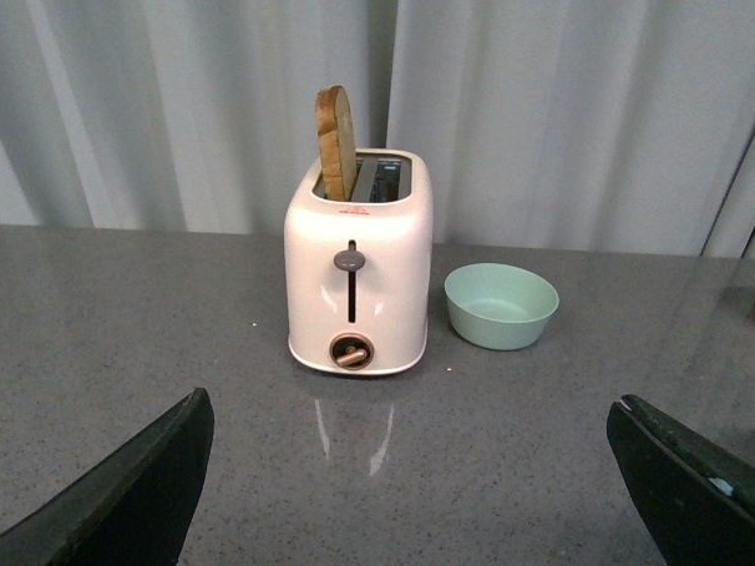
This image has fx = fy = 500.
Depth of the toaster at (360, 266) from the viewer? Round it.
=> 38cm
Lateral offset, tool tip to the toaster at (360, 266)? Round it.
=> 1cm left
